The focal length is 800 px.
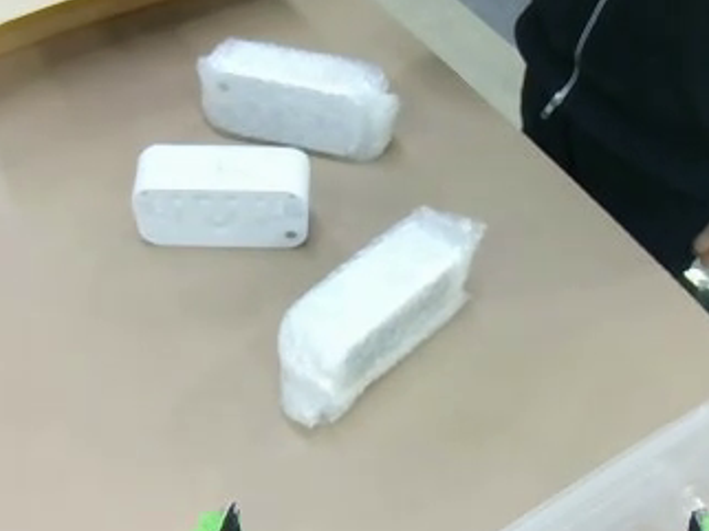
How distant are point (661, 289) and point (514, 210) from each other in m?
0.146

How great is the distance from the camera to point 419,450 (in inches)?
21.16

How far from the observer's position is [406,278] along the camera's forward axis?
533 millimetres

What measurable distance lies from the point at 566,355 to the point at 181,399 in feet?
0.948

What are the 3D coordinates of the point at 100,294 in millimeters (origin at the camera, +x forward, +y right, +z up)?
(607, -200, -21)

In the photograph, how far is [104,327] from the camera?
1.931 ft

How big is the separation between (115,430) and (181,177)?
0.631 ft

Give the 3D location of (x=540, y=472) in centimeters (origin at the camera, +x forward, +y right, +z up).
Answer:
(53.0, 12.8, -14.3)

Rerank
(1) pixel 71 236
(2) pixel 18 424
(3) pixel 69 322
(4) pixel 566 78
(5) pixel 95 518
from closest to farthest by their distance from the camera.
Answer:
(5) pixel 95 518 < (2) pixel 18 424 < (3) pixel 69 322 < (1) pixel 71 236 < (4) pixel 566 78

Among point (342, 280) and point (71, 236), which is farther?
point (71, 236)

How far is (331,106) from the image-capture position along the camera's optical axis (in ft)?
2.195

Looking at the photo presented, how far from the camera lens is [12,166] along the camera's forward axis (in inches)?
27.19

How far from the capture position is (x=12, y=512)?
490mm

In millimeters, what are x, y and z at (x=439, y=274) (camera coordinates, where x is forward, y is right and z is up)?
(541, 57, -6)

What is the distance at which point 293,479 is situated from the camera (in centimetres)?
52.0

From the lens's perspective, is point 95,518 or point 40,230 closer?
point 95,518

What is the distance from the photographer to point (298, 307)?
516 millimetres

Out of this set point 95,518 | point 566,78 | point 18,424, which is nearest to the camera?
point 95,518

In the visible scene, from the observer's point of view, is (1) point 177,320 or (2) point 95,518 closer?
(2) point 95,518

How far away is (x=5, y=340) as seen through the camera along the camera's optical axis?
1.886ft

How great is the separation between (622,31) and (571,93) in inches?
4.15

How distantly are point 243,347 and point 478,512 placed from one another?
0.682 feet

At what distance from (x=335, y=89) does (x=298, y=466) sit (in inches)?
12.33
